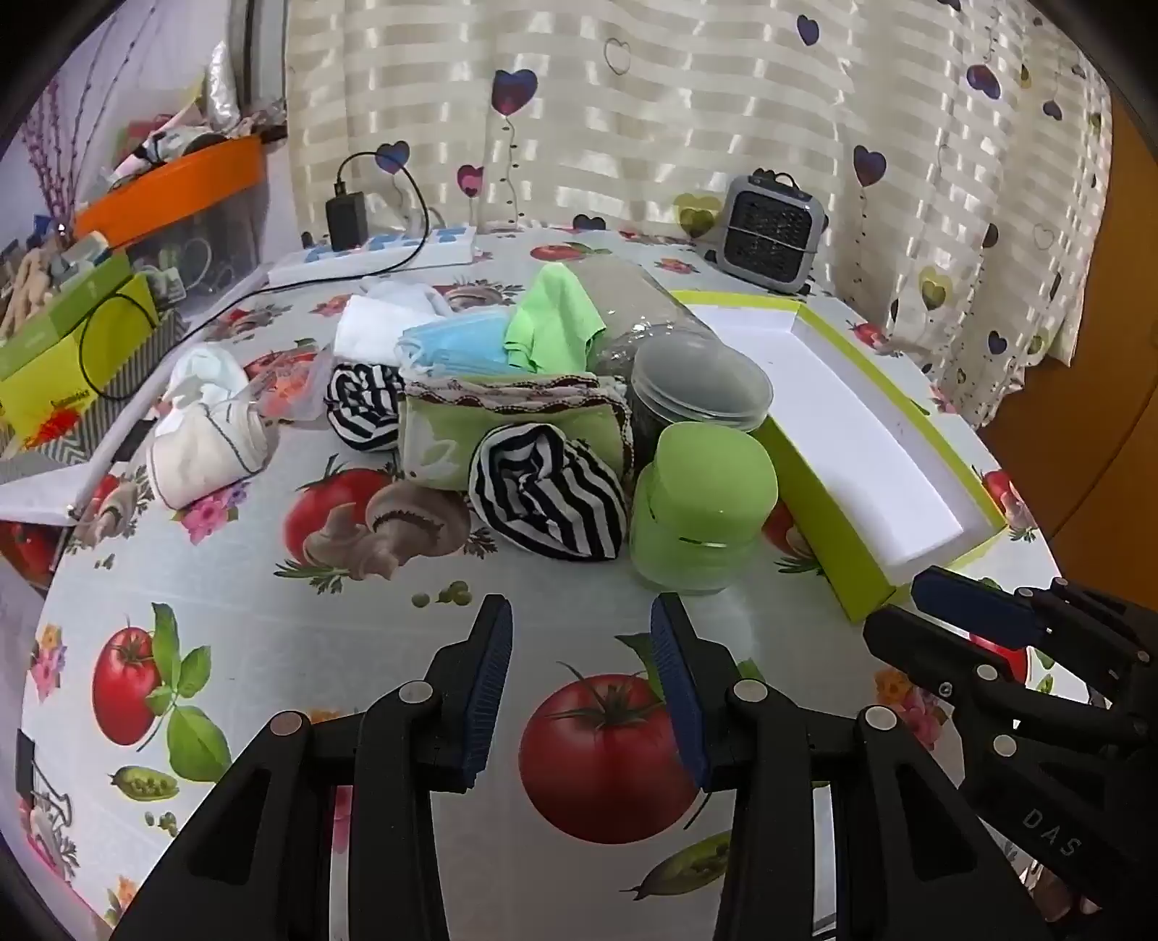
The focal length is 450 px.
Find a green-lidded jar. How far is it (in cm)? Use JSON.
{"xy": [699, 507], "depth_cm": 14.8}
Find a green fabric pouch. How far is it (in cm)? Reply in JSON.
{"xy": [464, 435], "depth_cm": 20.0}
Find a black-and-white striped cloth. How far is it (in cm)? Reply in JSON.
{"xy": [547, 496], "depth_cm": 17.4}
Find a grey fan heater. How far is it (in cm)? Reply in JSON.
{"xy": [771, 232], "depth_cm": 41.9}
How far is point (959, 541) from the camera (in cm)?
21.8
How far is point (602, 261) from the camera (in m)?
0.28
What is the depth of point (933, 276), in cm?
49.9
